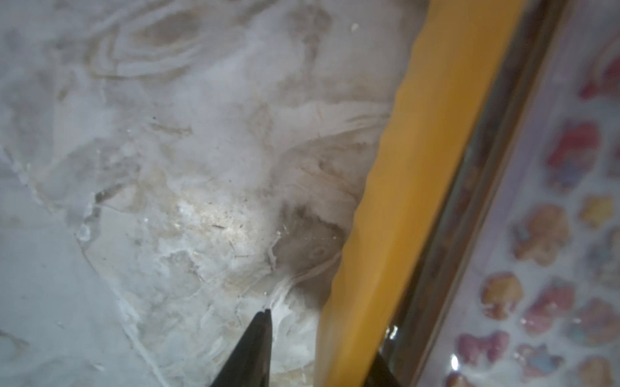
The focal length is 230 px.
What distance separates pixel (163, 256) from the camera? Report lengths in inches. ~4.4 in
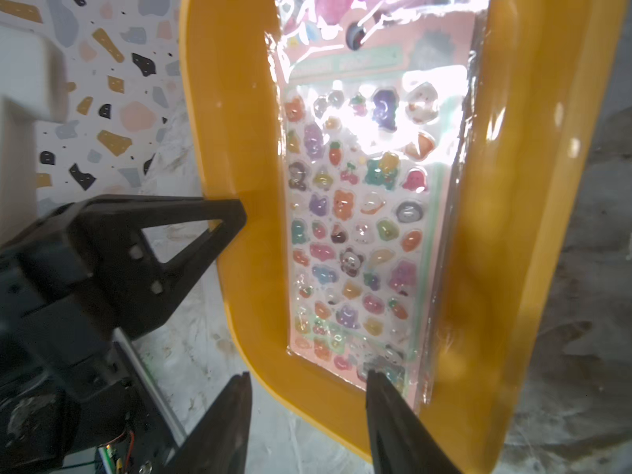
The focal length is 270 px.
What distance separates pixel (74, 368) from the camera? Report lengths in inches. ~4.2 in
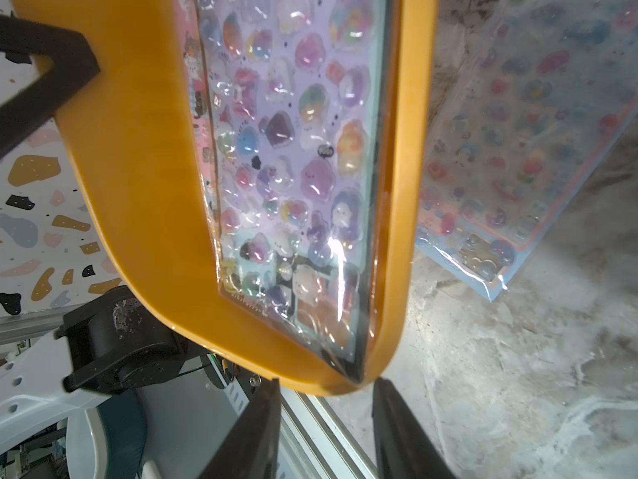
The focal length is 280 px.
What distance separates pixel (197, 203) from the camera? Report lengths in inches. ~6.9 in
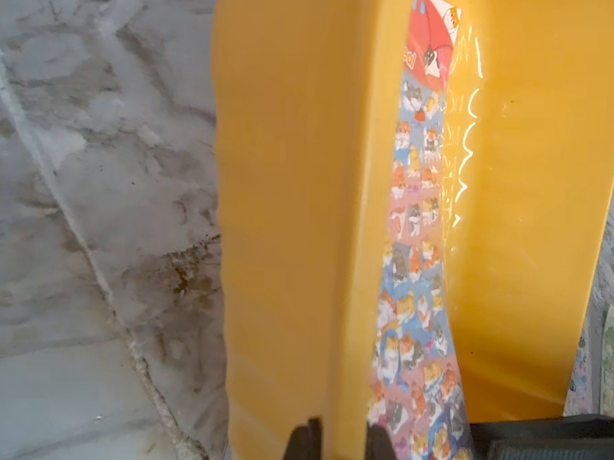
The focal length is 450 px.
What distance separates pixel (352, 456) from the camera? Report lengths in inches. ~3.0 in
